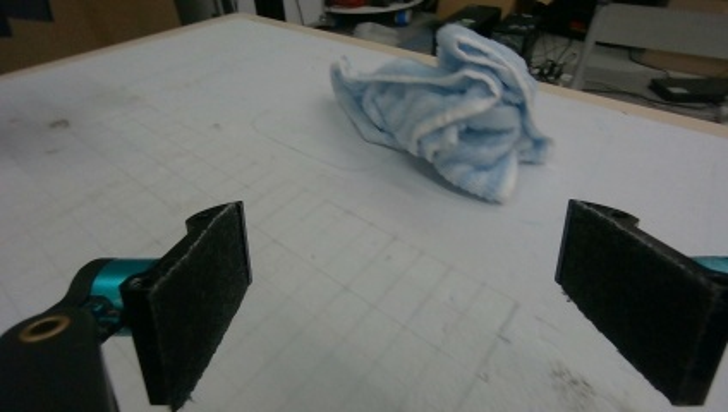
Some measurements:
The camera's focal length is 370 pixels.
Of the towel at [447, 107] and the surface at [440, 368], the one in front from the camera's view is the surface at [440, 368].
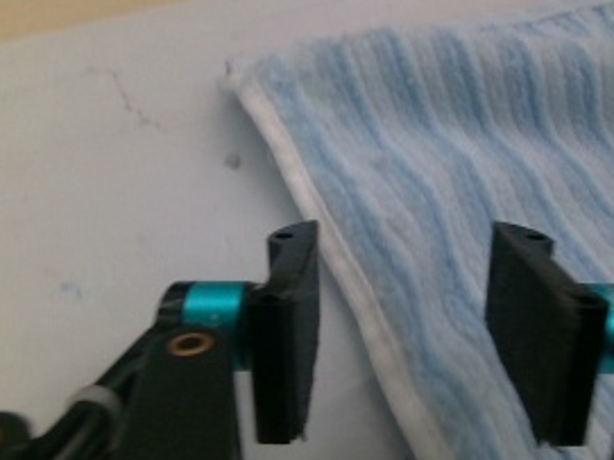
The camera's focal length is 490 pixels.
Of the surface at [542, 297] and the surface at [302, 71], the one in front from the camera's view is the surface at [542, 297].
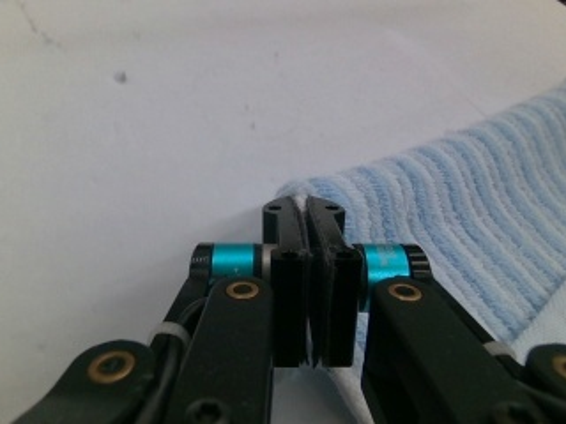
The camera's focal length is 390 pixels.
Of the surface at [372, 276] and the striped cloth at [496, 219], the one in front from the camera's view is the surface at [372, 276].
